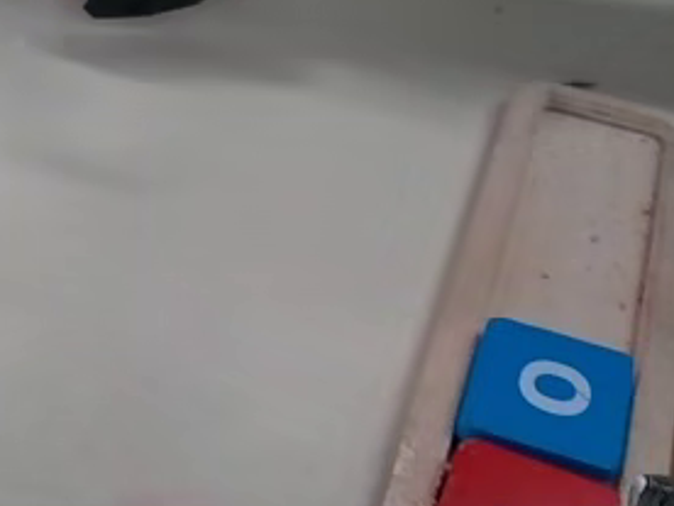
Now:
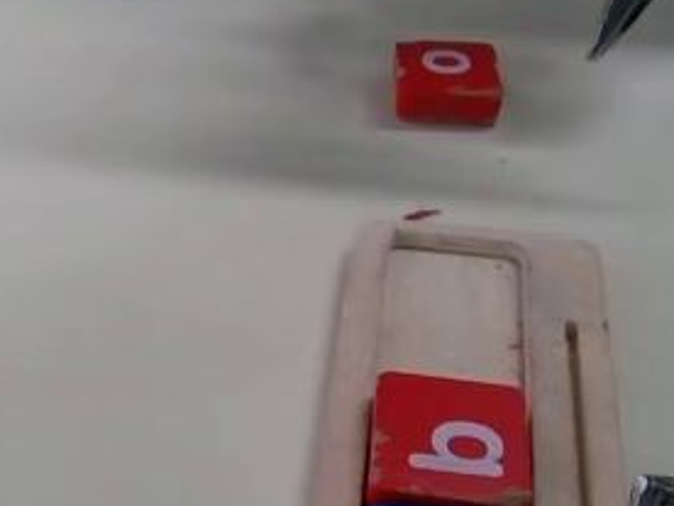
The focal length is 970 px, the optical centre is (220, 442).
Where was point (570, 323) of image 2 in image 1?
out of view
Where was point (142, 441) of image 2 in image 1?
[291, 236]
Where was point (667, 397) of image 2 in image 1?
out of view
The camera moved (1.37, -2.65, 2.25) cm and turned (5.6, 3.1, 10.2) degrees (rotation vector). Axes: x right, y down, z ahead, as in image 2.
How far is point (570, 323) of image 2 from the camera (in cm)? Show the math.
Match in image 1: out of view, so can't triangulate
Estimated depth ≈ 21.3 cm
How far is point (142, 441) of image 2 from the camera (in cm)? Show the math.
Match in image 1: (291, 236)
Lens distortion: small
Corrected for the turn = (291, 236) rotated by (-5.6, -3.1, -10.2) degrees = (209, 329)
Parallax in y = 329 − 441 = -112 px
Pixels from centre = 329 − 442 = -113 px
Depth = (focal length × move down − pixels from centre × move ahead) ÷ parallax = (970 × (-2.65) − (-113) × 2.25) ÷ (-112) = (-2570.5 − (-254.25)) ÷ (-112) = -2316.25 ÷ (-112) = 20.7 cm
